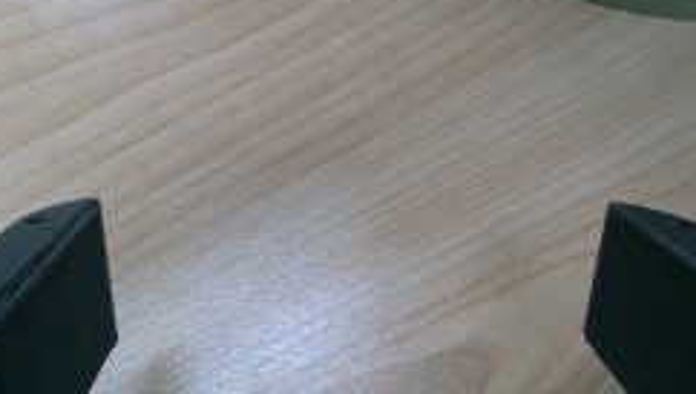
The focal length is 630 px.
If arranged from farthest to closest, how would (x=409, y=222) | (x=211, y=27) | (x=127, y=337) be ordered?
(x=211, y=27) > (x=409, y=222) > (x=127, y=337)

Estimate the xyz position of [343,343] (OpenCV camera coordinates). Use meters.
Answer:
(-0.001, 0.029, 0.122)

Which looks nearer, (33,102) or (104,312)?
(104,312)

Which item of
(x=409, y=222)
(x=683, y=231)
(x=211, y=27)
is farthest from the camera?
(x=211, y=27)

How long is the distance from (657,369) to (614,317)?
12 mm

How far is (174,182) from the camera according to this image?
140mm

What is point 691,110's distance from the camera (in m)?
0.164

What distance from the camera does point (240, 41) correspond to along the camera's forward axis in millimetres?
166

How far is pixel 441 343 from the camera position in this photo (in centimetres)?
12.3

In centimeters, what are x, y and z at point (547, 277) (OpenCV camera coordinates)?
(4.2, 1.7, 13.4)

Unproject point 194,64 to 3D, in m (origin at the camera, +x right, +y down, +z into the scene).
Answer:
(-0.039, -0.033, 0.160)

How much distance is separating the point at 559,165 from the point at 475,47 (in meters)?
0.041

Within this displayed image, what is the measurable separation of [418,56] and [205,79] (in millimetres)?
55

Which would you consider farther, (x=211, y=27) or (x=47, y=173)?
(x=211, y=27)

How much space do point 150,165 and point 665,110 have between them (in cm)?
12.8

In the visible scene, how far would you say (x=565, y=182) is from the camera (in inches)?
5.84

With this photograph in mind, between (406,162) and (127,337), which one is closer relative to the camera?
(127,337)

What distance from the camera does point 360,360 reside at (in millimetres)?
120

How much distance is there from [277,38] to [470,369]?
0.098 meters

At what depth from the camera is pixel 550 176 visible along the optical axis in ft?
0.489

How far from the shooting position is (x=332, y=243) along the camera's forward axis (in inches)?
5.29

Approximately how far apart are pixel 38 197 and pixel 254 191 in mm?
48

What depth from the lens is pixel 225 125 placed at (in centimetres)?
15.0
